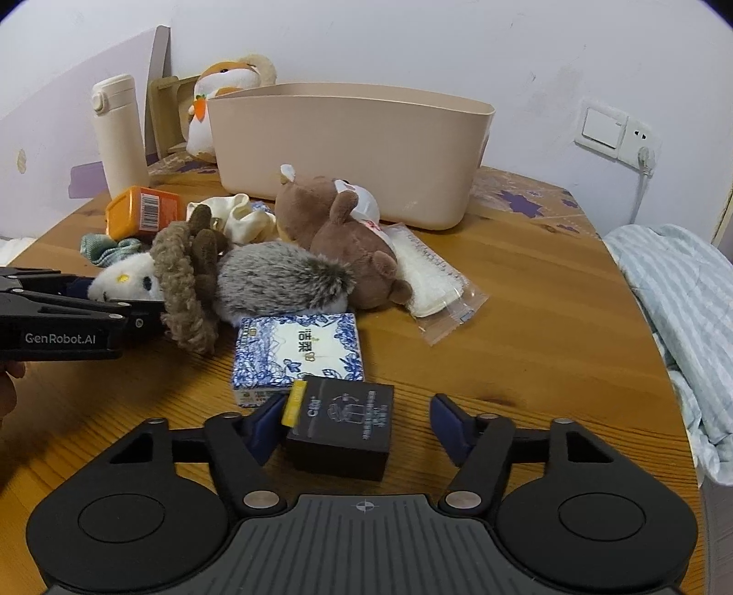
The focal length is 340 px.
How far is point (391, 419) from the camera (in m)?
0.13
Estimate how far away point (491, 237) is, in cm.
31.7
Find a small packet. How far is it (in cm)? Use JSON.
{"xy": [444, 300], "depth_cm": 21.3}
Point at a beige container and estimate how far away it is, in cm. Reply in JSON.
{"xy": [413, 147], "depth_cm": 24.9}
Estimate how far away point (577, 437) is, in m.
0.07
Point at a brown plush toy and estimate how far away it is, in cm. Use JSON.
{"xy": [314, 215], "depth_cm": 20.8}
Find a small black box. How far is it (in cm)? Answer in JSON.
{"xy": [342, 432], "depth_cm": 12.5}
